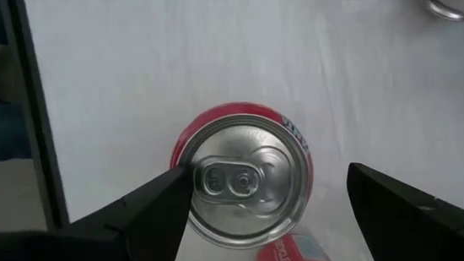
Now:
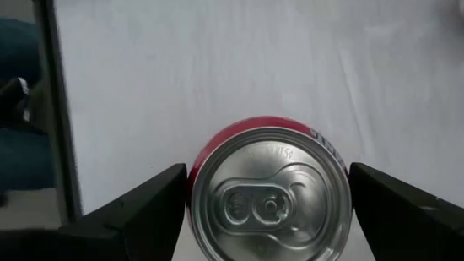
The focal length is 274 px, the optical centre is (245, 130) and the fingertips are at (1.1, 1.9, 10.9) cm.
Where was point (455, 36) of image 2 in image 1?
[413, 14]
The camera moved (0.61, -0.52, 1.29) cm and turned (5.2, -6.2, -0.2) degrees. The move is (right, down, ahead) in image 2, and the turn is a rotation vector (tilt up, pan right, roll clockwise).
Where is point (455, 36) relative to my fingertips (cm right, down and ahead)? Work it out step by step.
Match in image 1: (413, 14)
Lens distortion: small
Without the rotation = (413, 14) rotated by (-5.2, 6.2, 0.2) degrees = (450, 35)
Disparity in x = 450 - 455 = -5 px, too small to triangulate
Depth by eye: about 21.2 cm
Right of the camera: about 16.5 cm
Down from the camera: about -7.4 cm
Offset = (right, down, depth) - fingertips = (16.5, -7.4, 21.2) - (1.1, 1.9, 10.9) = (15.4, -9.3, 10.3) cm
Between the fingers? no
